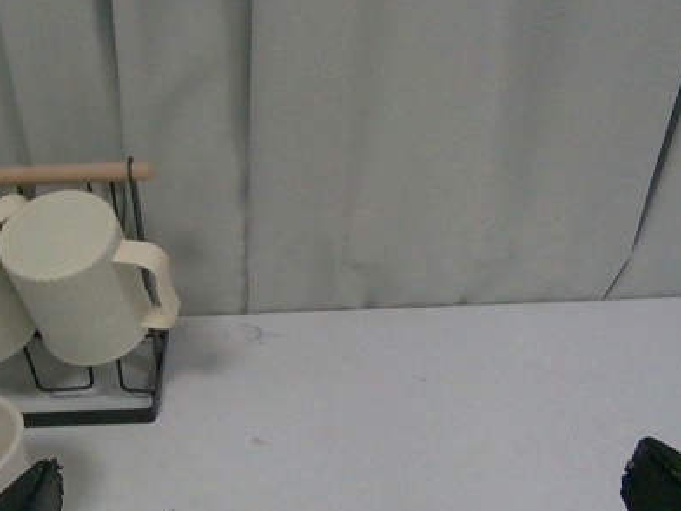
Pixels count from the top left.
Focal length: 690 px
Depth estimate for the point at x=153, y=452, please. [inches] Leave out the unit.

18.3

I want to know how far the point at x=636, y=146 is from the camera. [inches] Leave out the unit.

23.0

Can you tell how far the point at x=588, y=11 is from the camera? [inches] Leave out the unit.

20.7

Which is closest to the camera between the point at x=374, y=298 and the point at x=98, y=294?

point at x=98, y=294

Compare the depth of the point at x=92, y=278 and the point at x=49, y=395. Which is farther?

point at x=49, y=395

The point at x=153, y=452 from the point at x=374, y=298, distance? [inches] Leave out the unit.

10.3

